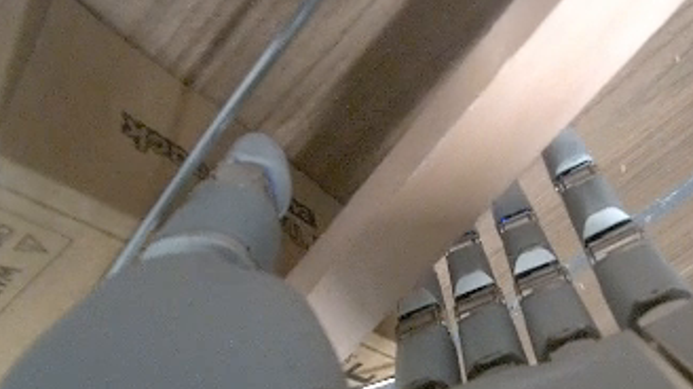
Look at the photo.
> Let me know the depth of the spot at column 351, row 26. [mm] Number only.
164
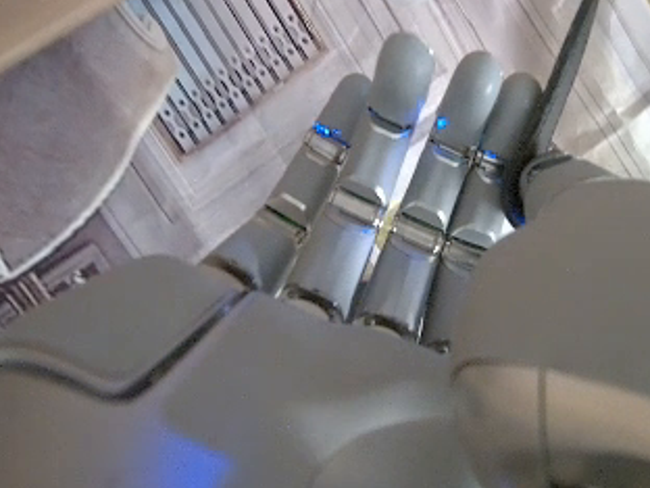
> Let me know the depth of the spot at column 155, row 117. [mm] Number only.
386
